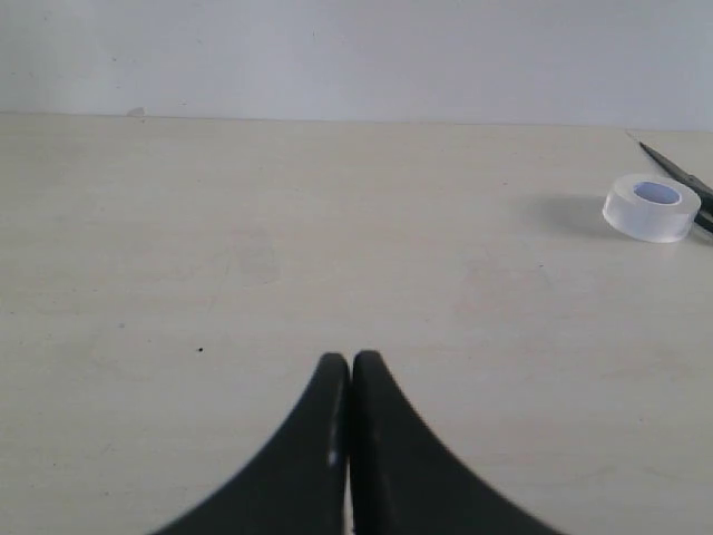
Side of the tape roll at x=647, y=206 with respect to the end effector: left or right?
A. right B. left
A

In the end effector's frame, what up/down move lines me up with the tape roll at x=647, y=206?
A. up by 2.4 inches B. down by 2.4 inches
B

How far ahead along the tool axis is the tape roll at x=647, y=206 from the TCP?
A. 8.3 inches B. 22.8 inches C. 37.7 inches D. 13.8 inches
D

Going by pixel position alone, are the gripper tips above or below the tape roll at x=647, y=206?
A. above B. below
B

